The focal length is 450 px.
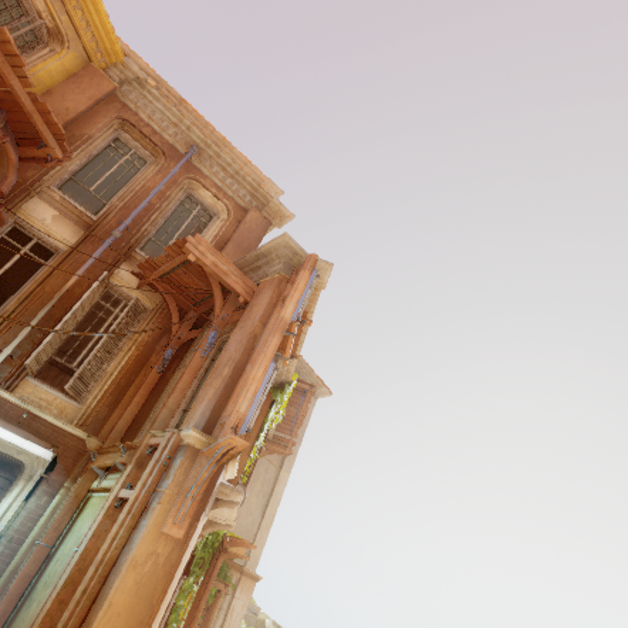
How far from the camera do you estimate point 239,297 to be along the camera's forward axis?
32.8ft

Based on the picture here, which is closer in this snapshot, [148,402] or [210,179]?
[148,402]

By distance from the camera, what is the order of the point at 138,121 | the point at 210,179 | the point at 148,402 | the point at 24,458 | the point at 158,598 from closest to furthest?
the point at 158,598, the point at 24,458, the point at 148,402, the point at 138,121, the point at 210,179

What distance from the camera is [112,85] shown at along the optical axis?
12.3 metres

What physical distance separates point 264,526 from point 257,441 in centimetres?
694

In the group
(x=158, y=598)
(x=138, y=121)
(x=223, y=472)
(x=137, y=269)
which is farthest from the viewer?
(x=138, y=121)

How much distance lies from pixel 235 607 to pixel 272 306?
13240 mm

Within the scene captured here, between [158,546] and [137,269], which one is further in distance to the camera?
[137,269]

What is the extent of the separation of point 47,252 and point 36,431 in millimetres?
5221

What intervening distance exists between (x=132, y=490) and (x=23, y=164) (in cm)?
778

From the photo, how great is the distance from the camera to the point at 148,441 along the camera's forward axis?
7.88 metres

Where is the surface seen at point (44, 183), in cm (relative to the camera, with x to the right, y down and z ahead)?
(-610, -298, 1081)

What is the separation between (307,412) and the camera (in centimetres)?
2193

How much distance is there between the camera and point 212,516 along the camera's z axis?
9.56 metres

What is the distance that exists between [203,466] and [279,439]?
39.9ft

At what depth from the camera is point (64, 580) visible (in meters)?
6.67

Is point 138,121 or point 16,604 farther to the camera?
point 138,121

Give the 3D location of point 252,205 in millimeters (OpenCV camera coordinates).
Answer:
(-1899, -3369, 14100)

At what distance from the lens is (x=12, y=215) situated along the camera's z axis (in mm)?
10303

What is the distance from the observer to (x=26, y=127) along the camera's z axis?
31.6ft

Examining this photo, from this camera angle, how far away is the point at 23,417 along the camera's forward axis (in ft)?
29.7

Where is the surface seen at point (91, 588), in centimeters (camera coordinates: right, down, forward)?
(-287, 355, 628)

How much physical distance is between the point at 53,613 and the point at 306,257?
6829 mm
